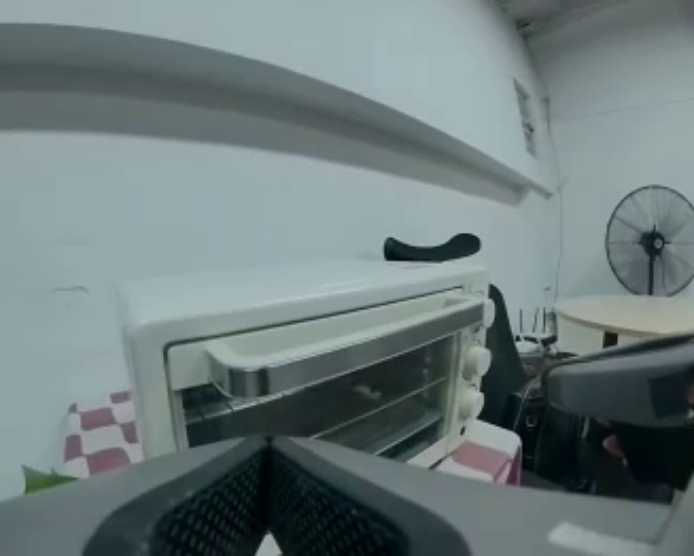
Input: I'm trying to tell which is farther from the camera, the oven at [323, 368] or pixel [160, 393].
Output: oven at [323, 368]
Input: I'm trying to tell which is farther from the camera, pixel [5, 317] or pixel [202, 128].
Output: pixel [202, 128]
Input: I'm trying to tell which is farther from the camera, pixel [529, 245] or pixel [434, 546].
Output: pixel [529, 245]
Input: I'm trying to tell which is farther from the camera, pixel [71, 228] or pixel [533, 85].
Output: pixel [533, 85]
